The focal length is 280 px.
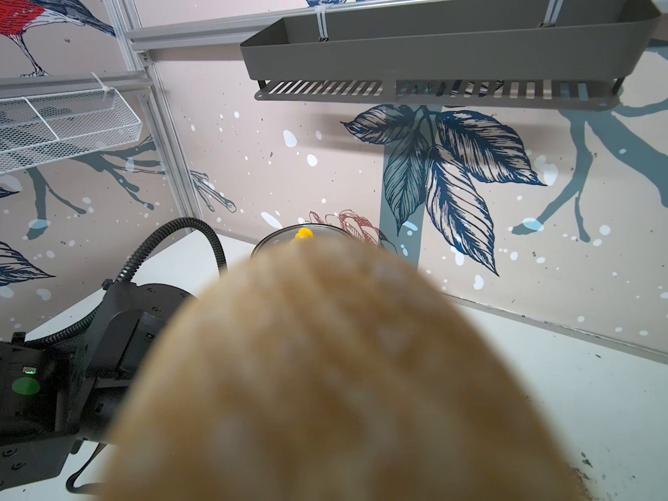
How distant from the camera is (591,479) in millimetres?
309

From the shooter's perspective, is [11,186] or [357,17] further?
[11,186]

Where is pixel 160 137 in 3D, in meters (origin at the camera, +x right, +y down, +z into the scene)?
(-0.427, -0.259, 0.692)

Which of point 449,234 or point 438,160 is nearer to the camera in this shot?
point 438,160

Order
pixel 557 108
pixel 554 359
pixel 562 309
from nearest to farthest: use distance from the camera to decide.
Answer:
pixel 557 108 → pixel 554 359 → pixel 562 309

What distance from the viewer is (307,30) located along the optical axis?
410mm

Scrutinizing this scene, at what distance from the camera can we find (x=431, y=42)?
0.844 feet

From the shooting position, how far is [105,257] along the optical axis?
65.6 centimetres

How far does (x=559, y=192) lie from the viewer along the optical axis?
0.415m

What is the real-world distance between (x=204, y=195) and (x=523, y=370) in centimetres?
79.0

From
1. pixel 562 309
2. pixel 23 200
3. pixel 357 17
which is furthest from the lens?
pixel 23 200

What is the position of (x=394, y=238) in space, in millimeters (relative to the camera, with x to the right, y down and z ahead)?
(123, -24, 572)

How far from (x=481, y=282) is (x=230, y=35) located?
60.4 cm

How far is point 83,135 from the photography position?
1.589 ft

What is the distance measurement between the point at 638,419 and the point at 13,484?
61.7cm

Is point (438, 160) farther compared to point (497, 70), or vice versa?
point (438, 160)

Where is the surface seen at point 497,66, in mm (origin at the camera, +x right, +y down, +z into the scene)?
(147, -154, 251)

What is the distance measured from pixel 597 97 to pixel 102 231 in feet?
2.820

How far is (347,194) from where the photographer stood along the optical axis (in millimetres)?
576

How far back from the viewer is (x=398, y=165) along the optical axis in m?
0.503

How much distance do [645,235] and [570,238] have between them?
82 mm

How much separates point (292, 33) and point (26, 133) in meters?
0.474

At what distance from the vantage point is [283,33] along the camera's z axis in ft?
1.373
